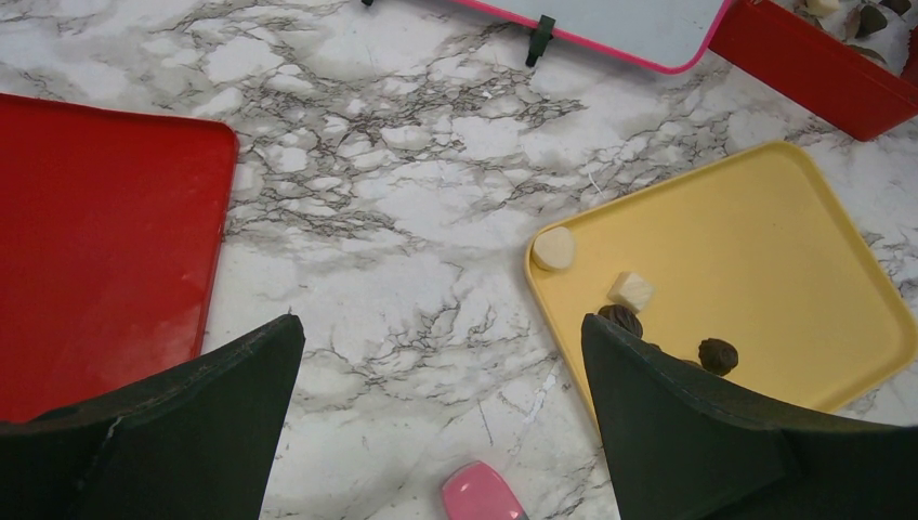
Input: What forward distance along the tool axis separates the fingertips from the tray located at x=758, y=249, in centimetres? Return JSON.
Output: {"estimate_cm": 18.7}
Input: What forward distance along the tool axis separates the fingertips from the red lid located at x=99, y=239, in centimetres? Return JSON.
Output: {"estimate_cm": 13.7}
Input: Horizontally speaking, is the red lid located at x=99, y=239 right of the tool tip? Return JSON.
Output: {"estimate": false}
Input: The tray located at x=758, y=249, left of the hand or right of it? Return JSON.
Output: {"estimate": "right"}
